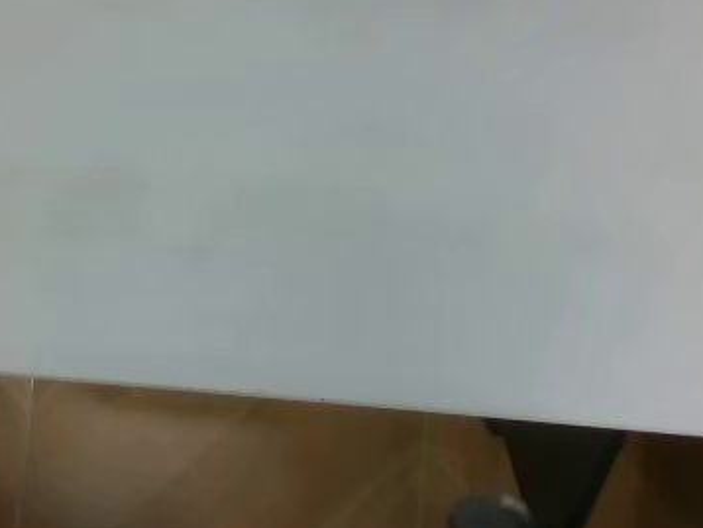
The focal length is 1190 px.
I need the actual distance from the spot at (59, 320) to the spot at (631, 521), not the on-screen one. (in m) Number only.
0.802

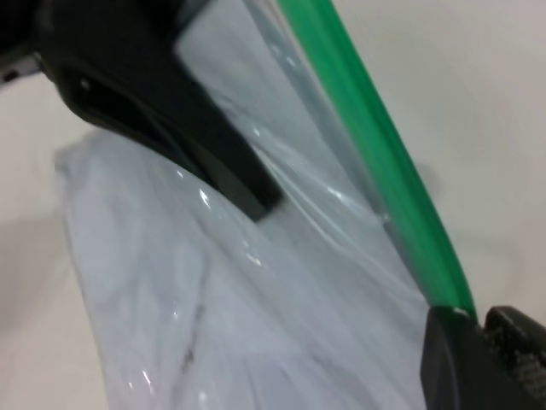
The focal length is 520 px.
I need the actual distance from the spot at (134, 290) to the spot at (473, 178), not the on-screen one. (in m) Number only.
0.219

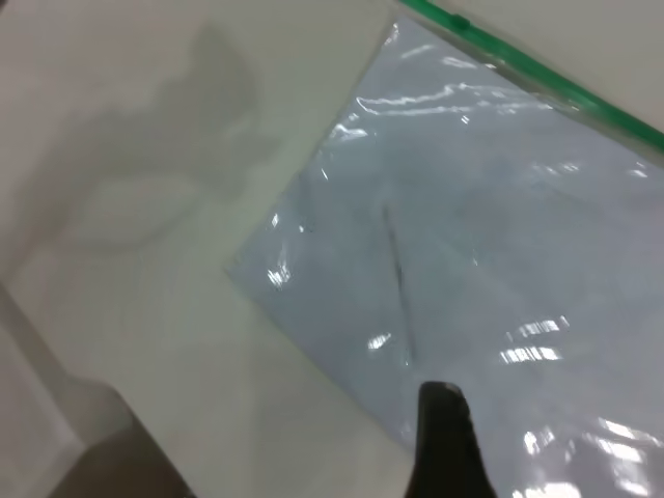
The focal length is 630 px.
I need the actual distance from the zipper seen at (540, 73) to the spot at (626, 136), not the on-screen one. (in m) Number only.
0.066

